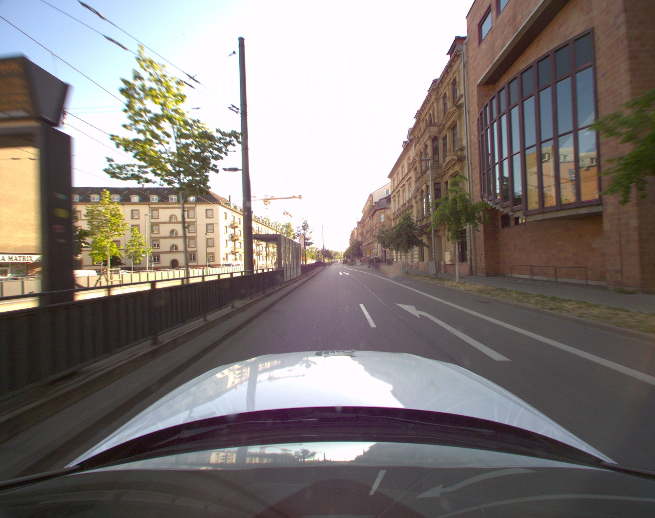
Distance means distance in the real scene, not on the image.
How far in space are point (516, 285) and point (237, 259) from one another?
6119cm

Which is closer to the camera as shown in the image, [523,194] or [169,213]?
[523,194]

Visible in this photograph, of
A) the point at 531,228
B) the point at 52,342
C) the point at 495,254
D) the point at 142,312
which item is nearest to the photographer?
the point at 52,342

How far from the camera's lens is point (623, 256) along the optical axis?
845cm

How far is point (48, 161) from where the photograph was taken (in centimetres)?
261

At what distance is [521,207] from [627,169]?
22.9ft

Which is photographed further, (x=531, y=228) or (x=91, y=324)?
(x=531, y=228)

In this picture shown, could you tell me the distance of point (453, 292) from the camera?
11.6 m

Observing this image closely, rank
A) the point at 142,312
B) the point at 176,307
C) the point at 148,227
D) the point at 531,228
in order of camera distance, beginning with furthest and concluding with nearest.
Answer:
1. the point at 148,227
2. the point at 531,228
3. the point at 176,307
4. the point at 142,312

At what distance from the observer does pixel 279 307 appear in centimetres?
803

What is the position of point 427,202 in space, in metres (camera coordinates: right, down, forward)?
(9.32, -5.30, 23.88)

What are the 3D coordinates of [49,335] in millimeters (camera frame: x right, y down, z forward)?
(-2744, 746, 2378)

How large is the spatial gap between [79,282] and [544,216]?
14591 mm

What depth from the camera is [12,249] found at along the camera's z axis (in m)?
25.6

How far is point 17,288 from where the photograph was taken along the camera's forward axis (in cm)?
1131

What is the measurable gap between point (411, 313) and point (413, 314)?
16 cm

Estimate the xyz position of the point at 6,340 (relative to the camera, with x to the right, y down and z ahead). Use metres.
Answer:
(-2.77, 0.70, 2.09)

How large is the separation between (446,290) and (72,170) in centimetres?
1318

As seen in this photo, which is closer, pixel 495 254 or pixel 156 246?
pixel 495 254

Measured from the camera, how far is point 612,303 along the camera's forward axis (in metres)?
6.88

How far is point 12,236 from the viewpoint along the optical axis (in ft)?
83.8

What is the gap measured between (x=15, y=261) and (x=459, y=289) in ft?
138

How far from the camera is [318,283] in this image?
16.5m
